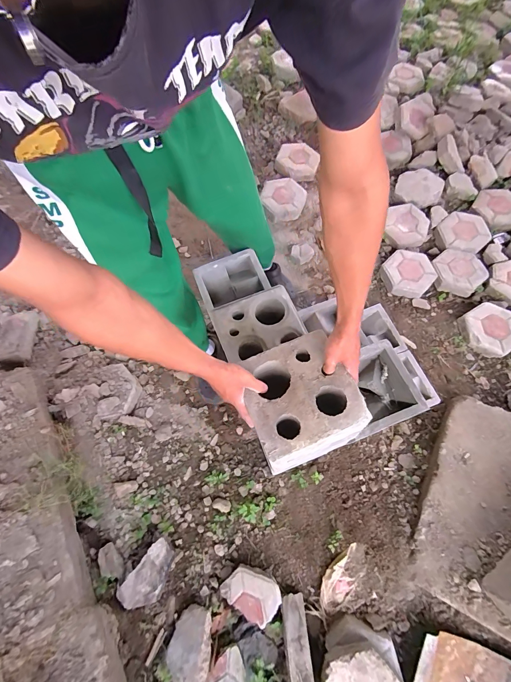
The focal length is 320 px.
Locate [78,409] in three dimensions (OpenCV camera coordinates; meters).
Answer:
(-0.599, 0.231, 1.074)

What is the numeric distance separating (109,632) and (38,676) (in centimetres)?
16.7

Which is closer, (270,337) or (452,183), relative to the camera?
(270,337)

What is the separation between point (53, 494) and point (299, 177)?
1496 millimetres

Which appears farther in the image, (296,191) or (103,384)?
(296,191)

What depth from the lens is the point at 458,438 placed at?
0.991m

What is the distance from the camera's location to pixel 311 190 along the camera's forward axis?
1.482 meters

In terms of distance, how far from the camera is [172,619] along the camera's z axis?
864 mm

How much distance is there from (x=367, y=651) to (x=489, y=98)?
7.337 feet

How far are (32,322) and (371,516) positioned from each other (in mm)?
1377

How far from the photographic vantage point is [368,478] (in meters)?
1.038

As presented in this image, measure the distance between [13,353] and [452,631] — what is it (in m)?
1.618

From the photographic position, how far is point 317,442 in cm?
54.3

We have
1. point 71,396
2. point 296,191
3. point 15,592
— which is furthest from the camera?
point 296,191

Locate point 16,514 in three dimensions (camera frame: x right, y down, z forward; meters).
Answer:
(-0.574, 0.417, 0.766)

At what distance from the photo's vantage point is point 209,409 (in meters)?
1.173

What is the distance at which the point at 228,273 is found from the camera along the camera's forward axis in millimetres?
957

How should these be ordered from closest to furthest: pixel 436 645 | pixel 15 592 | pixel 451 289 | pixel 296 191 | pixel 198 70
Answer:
pixel 198 70 → pixel 15 592 → pixel 436 645 → pixel 451 289 → pixel 296 191

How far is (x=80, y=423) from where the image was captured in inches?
41.82

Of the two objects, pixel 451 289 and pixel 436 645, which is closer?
pixel 436 645

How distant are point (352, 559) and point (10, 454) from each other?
99.1 centimetres

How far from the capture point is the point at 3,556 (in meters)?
0.711

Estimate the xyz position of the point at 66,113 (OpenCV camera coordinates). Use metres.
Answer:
(-0.149, -0.178, 0.250)
